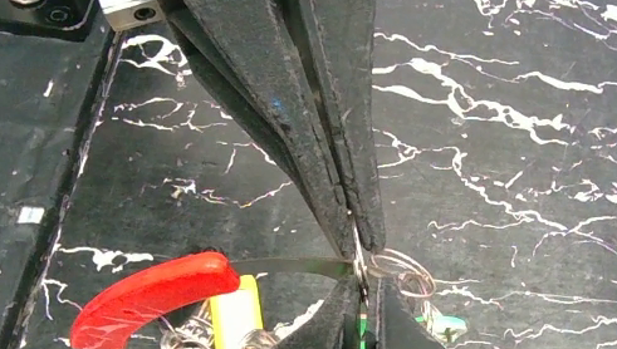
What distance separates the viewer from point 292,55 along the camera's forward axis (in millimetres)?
121

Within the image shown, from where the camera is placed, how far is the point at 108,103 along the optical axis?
1.060ft

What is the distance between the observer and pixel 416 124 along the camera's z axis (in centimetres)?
33.3

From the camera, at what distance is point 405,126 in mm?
332

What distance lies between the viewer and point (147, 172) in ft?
0.986

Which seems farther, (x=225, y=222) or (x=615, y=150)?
(x=615, y=150)

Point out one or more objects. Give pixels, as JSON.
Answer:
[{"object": "keyring", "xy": [155, 293]}]

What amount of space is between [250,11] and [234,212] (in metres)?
0.186

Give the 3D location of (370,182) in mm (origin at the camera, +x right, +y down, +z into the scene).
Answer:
(16, 2, 135)

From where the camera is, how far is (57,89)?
326 mm

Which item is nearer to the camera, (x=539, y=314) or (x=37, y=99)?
(x=539, y=314)

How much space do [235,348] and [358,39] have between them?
17.6cm

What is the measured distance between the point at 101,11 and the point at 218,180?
139 mm

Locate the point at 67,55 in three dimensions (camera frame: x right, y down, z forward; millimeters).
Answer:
(-135, -66, 340)

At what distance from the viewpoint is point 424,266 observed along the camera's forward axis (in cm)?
28.1

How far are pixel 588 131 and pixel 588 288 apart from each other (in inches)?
4.57

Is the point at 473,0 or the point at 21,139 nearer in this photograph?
the point at 21,139

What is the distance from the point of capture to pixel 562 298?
0.904 ft
